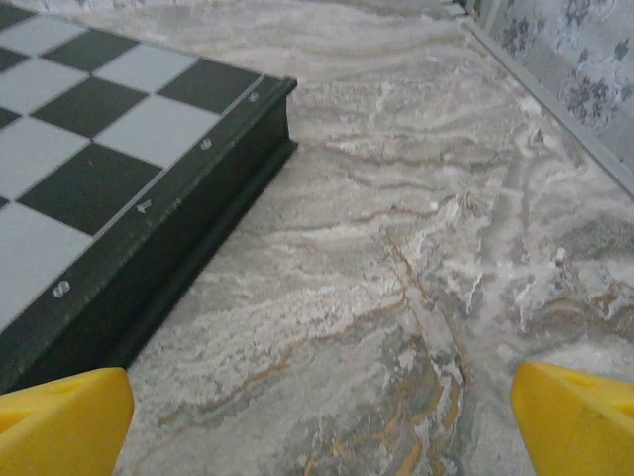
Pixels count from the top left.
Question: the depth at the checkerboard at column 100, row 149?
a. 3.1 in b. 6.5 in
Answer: b.

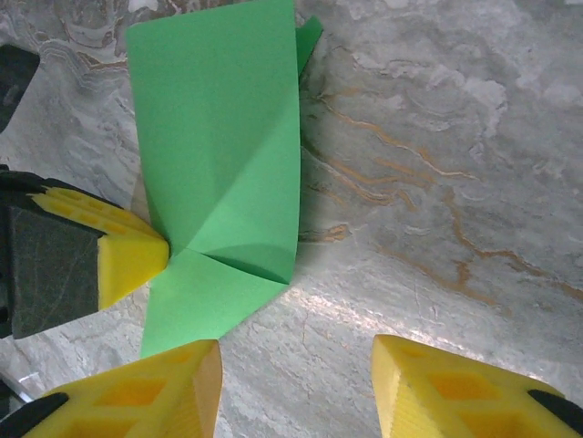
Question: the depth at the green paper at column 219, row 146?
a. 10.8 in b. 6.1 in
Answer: b.

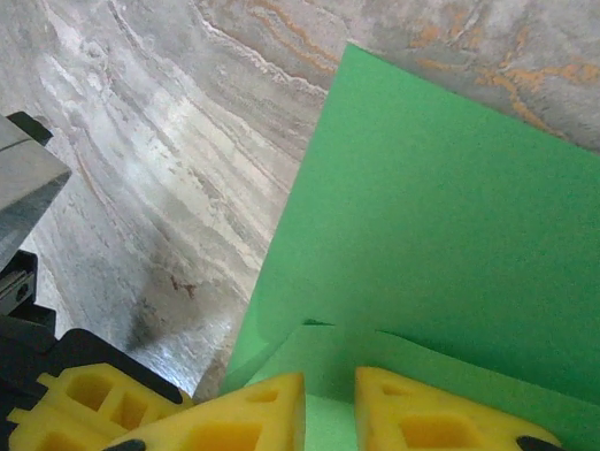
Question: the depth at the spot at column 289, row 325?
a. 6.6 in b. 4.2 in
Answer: b.

